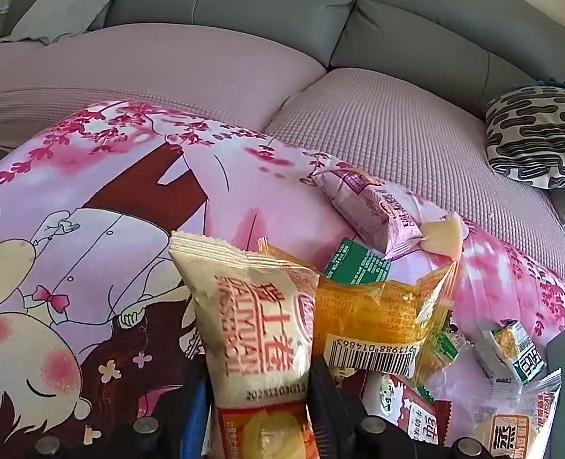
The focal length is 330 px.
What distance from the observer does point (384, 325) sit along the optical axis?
0.450 ft

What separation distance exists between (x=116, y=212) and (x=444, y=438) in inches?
10.49

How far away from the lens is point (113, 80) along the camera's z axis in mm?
458

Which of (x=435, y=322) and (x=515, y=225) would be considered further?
(x=515, y=225)

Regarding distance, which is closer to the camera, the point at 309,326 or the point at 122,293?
the point at 309,326

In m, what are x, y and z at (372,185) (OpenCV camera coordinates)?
(0.076, -0.039, 0.271)

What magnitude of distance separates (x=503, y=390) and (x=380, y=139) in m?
0.339

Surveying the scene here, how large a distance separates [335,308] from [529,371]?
0.188 m

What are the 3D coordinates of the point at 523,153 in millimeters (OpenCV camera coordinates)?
(395, -142, 425)

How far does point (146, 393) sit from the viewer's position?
15.0cm

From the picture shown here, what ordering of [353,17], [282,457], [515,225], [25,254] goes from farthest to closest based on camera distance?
[353,17] → [515,225] → [25,254] → [282,457]

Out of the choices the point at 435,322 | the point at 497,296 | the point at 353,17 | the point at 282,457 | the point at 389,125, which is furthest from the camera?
the point at 353,17

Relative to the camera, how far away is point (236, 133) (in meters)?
0.351

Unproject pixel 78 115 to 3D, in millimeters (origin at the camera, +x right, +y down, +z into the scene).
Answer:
(-227, -141, 310)

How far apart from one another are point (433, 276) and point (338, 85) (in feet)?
1.803

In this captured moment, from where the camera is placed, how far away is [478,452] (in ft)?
0.187

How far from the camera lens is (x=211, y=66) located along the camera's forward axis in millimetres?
544

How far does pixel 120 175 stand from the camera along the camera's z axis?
0.250 meters

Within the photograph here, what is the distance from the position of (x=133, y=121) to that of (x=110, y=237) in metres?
0.185

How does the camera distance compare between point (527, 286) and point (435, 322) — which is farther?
point (527, 286)

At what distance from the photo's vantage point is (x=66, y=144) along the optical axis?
271 mm

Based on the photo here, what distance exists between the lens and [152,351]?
16.6 cm

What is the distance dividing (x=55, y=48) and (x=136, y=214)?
734 millimetres
